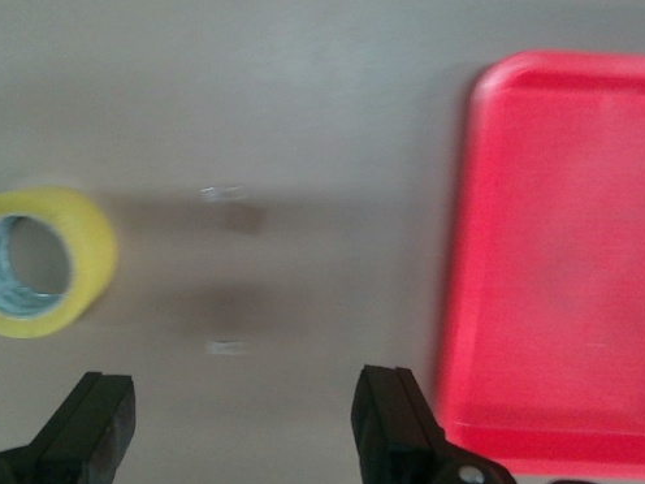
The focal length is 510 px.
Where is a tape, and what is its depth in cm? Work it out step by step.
Location: (7, 306)
Edges: (31, 189), (31, 337)
Size in pixels = 337 − 189 = 148 px
True size ≈ 10.9 cm
Distance from the camera = focal length × true size / size in pixels = 510 × 10.9 / 148 = 37.6 cm
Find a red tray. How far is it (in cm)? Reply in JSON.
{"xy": [567, 364], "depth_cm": 41.7}
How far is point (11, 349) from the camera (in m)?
0.423
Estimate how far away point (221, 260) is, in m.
0.407
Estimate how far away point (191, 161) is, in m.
0.393
